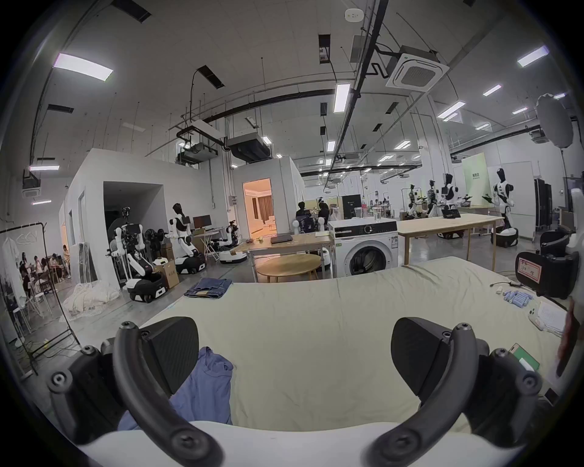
Q1. As seen in the photo, which lies farther from the camera: point (367,231) or point (177,304)? Answer in a sentence.
A1. Point (367,231) is deeper.

Q2. Okay, point (325,235) versus point (220,153): which one's closer to the camera? Tell me briefly.
A2. Point (325,235).

Q3. Estimate the true distance between point (325,235) and point (367,231). (Unit: metres) Answer in a sentence.
A3. I'd say 0.45 meters.

Q4. Camera-to-point (358,240) range (metres)? Tell me briefly.
A4. Roughly 1.40 meters from the viewpoint.

Q5. Give me the range from the camera to point (243,194). (Unit: metres) Answer in a sentence.
A5. Its depth is about 6.56 meters.

Q6. distance from camera to point (145,199) (metres)? Answer in a sentence.
A6. It's 4.00 meters away.

Q7. Tell me the distance between point (358,240) and point (177,304). (Unit: metres) Tell me briefly.
A7. Somewhere around 1.42 meters.

Q8. How far apart, point to point, are point (145,199) and point (243,194) (metres)? Tell me briefly.
A8. Best guess: 3.66 meters.

